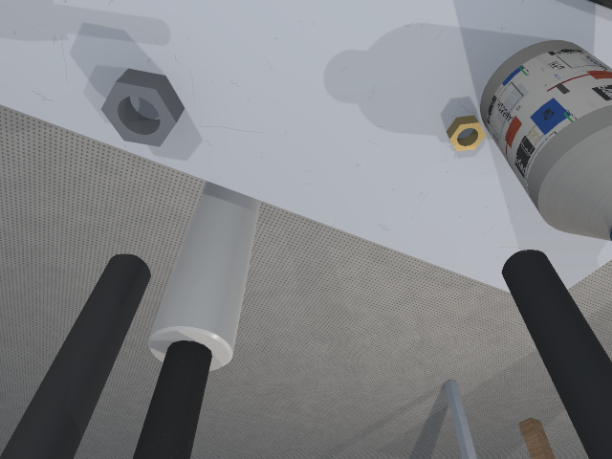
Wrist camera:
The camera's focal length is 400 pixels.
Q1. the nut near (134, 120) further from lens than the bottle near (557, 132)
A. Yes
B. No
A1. A

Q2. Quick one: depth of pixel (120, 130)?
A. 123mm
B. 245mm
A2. B

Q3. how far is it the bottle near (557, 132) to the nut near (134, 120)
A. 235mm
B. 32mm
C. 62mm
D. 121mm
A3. A

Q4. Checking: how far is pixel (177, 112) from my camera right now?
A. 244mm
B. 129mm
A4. A

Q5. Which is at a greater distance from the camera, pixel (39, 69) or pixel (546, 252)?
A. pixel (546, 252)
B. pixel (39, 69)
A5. A

